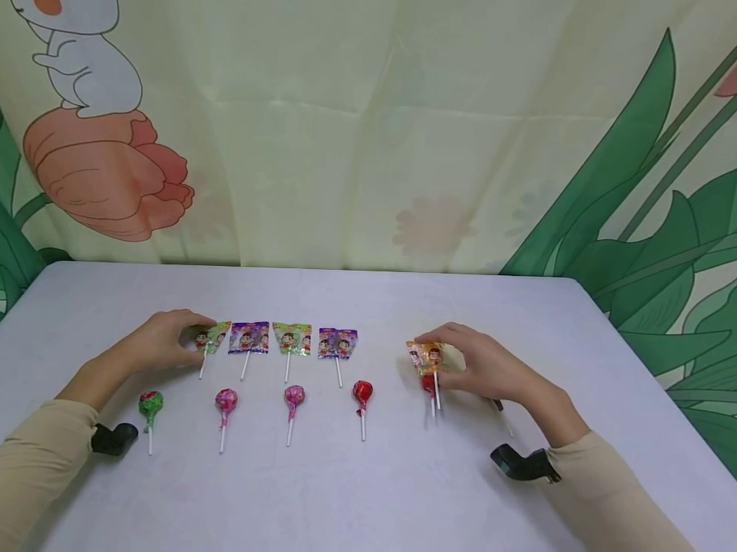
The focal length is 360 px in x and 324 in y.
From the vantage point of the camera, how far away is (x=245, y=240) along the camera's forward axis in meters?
0.606

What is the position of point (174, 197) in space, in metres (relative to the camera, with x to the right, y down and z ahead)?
(-0.314, -0.142, 0.554)

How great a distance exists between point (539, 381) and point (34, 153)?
0.702 m

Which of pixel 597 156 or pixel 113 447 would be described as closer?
pixel 113 447

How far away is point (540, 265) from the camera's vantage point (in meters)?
0.754

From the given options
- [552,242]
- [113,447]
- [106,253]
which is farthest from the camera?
[552,242]

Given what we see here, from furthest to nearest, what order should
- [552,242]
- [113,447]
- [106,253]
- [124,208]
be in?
[552,242], [106,253], [124,208], [113,447]

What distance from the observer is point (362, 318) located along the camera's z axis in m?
0.603

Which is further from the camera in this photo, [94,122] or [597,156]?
[597,156]

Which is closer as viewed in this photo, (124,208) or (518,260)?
(124,208)

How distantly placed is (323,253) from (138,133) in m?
0.352

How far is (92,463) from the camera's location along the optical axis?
0.374 m

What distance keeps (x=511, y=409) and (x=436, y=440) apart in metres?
0.123

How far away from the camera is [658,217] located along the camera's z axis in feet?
2.179

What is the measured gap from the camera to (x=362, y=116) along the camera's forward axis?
0.482 m

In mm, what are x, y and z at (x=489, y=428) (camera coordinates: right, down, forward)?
(160, 224, 495)

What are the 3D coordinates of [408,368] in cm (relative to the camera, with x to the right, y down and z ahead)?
(5.7, 15.2, 54.2)

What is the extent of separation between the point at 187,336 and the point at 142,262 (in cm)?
22.8

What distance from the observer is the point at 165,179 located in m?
0.530

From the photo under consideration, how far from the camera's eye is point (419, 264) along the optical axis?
72.2 cm

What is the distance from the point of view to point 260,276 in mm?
649

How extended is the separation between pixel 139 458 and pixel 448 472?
36.3 cm

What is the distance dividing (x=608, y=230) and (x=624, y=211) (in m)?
0.048
